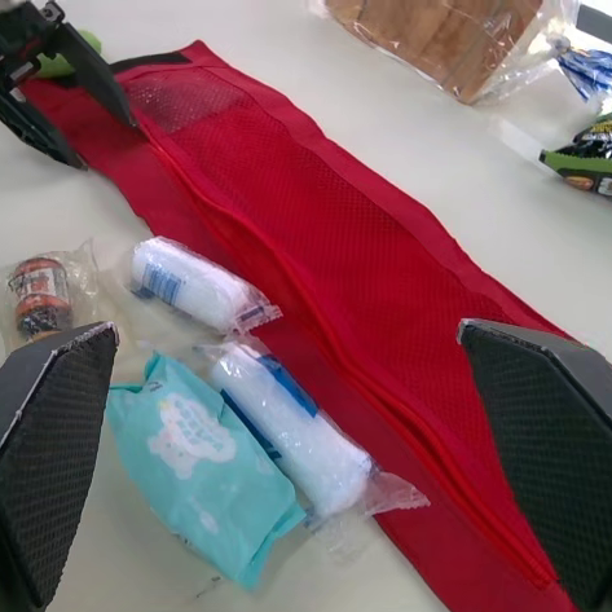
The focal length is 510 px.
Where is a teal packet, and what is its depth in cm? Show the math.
Position in the image: (211, 484)
Opposite edges: (132, 385), (268, 555)
Span in the image = sqrt((268 - 132)^2 + (555 - 385)^2) = 218 px
Physical span: about 9.1 cm
Depth = focal length * physical span / span in the image = 510 * 9.1 / 218 = 21.3 cm
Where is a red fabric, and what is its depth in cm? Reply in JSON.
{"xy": [230, 174], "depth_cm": 35.7}
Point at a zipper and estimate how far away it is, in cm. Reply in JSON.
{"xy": [437, 459], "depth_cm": 23.8}
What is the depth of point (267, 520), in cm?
20.1
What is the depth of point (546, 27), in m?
0.438
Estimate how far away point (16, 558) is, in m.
0.061
